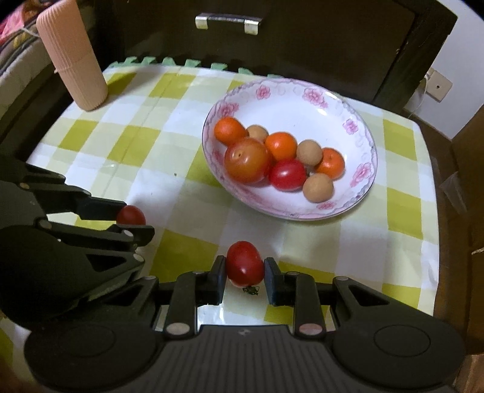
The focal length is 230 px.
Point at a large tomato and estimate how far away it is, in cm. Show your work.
Location: (247, 160)
Edge pixels: (228, 173), (267, 149)
Size in the image = √((267 − 228)² + (173 − 149)²) = 46 px
Real size ≈ 4.0 cm
Distance = focal length × real size / size in the image = 230 × 4.0 / 46 = 20.0 cm
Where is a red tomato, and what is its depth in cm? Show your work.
Location: (244, 265)
Edge pixels: (241, 241), (247, 286)
Size in the image = √((247 − 241)² + (286 − 241)²) = 45 px
Real size ≈ 2.9 cm
Distance = focal length × real size / size in the image = 230 × 2.9 / 45 = 14.8 cm
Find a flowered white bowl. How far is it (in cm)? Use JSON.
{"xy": [305, 109], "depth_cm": 25.2}
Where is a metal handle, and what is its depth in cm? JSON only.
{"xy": [251, 22], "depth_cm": 21.0}
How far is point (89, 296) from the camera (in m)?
0.07
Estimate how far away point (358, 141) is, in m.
0.22
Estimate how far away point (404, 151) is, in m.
0.24
